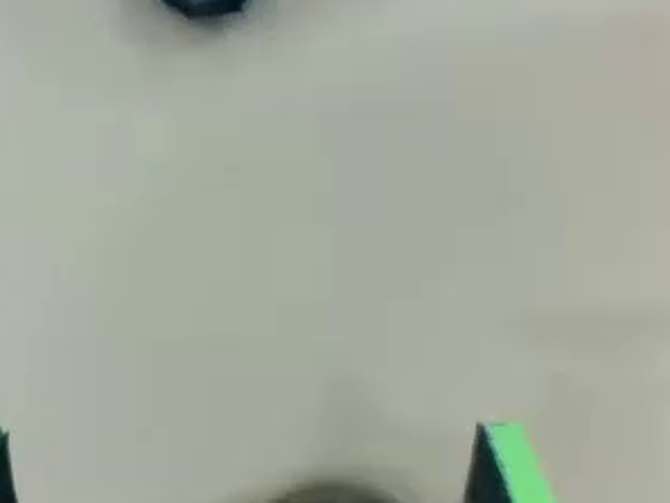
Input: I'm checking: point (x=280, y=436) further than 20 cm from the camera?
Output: yes
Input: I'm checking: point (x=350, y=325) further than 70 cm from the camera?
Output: no
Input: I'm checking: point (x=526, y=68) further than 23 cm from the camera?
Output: yes
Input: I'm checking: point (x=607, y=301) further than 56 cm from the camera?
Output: no
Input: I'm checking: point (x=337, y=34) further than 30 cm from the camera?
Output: yes
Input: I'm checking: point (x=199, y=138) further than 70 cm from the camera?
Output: no
